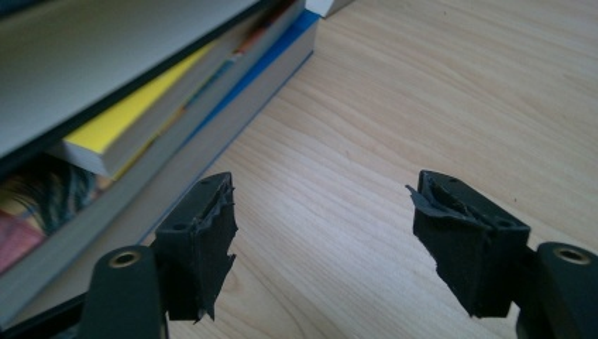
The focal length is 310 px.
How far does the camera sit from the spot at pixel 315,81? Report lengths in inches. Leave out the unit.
9.2
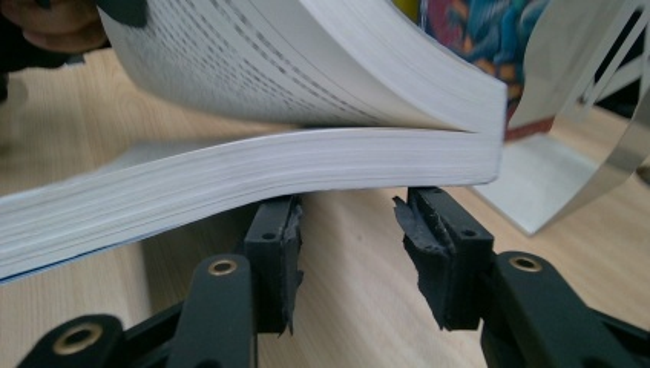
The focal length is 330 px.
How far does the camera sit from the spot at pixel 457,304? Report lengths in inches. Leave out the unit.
2.9
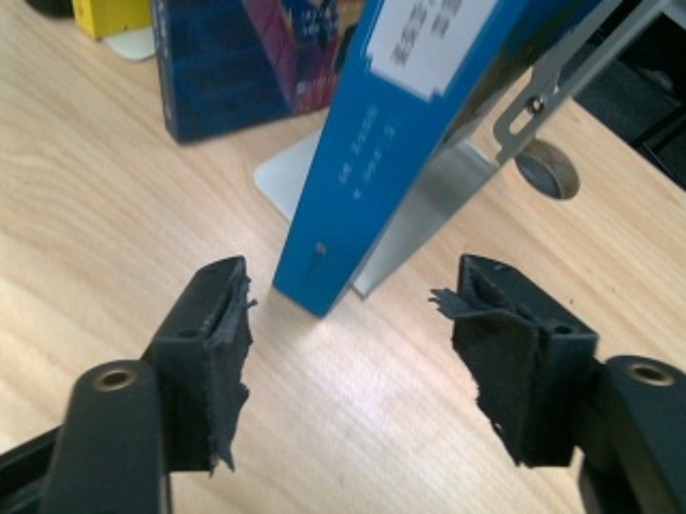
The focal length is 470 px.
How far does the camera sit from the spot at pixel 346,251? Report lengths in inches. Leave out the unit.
6.2
